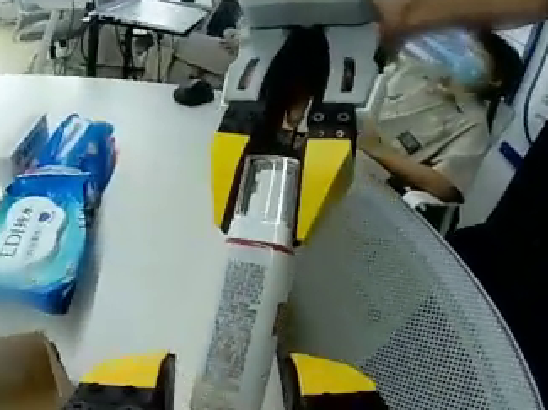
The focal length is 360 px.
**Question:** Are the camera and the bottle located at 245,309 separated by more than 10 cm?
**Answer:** Yep

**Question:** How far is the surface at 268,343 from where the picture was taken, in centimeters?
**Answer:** Estimated at 13.8 cm.

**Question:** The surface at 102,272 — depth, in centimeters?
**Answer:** Around 32.6 cm.

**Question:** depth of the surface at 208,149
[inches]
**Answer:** 21.8 in or so.

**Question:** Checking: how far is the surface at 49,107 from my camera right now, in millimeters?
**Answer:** 536 mm, roughly.

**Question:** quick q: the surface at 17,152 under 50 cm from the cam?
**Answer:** Yep

